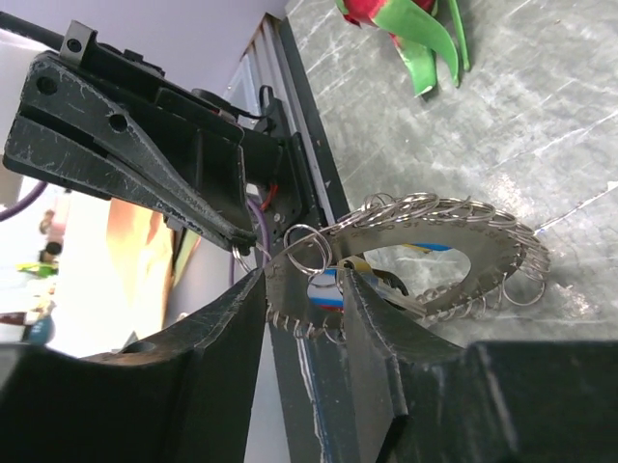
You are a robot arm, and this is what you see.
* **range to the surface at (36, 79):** 16.2 cm
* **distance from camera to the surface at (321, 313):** 17.5 cm
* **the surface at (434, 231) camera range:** 15.9 cm
